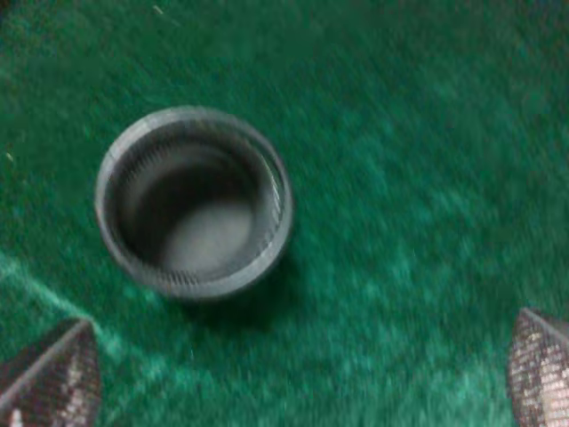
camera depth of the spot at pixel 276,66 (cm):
35.6
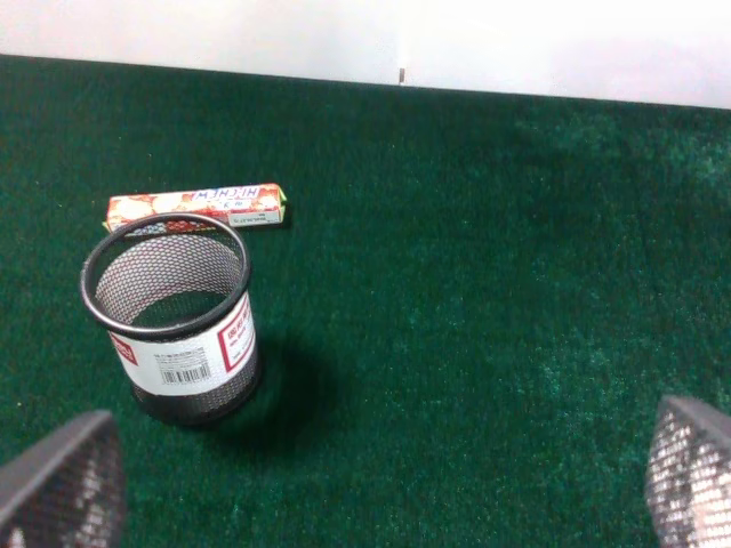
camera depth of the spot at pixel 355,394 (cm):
43.7
